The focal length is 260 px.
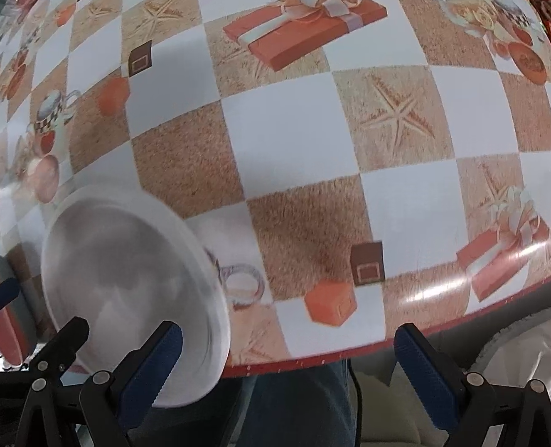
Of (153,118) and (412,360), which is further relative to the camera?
(153,118)

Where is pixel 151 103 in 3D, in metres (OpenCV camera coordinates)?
(-0.102, -0.102, 0.181)

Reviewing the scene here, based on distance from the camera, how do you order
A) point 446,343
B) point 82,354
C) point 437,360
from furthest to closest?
1. point 446,343
2. point 82,354
3. point 437,360

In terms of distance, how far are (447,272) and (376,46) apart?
7.63 inches

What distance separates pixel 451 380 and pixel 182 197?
0.651 ft

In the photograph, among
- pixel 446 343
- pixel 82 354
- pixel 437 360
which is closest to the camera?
pixel 437 360

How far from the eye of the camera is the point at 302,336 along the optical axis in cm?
20.1

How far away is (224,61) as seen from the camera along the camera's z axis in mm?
171

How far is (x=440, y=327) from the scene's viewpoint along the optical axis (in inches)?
7.36

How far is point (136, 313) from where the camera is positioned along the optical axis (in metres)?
0.193

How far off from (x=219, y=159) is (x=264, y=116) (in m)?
0.045

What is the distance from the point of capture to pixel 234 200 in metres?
0.188

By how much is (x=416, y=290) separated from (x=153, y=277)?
0.213 m

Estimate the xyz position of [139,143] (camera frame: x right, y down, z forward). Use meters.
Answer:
(-0.112, -0.069, 0.188)

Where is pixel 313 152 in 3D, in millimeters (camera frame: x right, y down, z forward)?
(26, -51, 177)

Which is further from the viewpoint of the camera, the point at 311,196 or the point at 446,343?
the point at 446,343

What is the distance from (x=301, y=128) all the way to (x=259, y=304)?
13.8 centimetres

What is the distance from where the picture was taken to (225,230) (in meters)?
0.193

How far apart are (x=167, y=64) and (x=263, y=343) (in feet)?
0.830

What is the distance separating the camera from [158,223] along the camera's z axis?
0.124 metres

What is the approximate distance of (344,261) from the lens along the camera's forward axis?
187 mm

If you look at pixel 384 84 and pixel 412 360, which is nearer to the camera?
pixel 412 360

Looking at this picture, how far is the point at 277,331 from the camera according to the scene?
20.2cm
